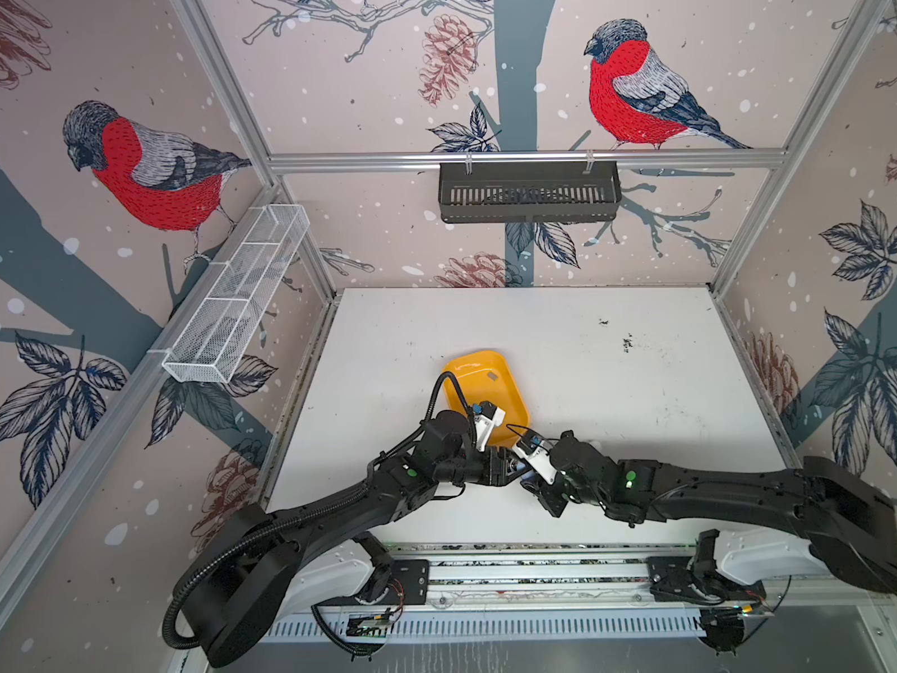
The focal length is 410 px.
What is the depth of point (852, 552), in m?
0.411
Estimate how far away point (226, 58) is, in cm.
79.2
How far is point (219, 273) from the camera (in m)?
0.765
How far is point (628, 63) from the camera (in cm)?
82.6
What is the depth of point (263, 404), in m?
0.963
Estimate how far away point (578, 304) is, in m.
1.218
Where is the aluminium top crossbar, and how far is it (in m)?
(258, 161), 0.926 m
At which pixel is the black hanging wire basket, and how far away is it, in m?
(527, 192), 1.058 m
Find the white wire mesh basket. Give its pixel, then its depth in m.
(211, 337), 0.726 m
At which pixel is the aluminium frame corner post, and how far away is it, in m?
(217, 64), 0.777 m
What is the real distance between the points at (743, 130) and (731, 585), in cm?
89.8
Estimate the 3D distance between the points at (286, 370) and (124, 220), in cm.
54.9
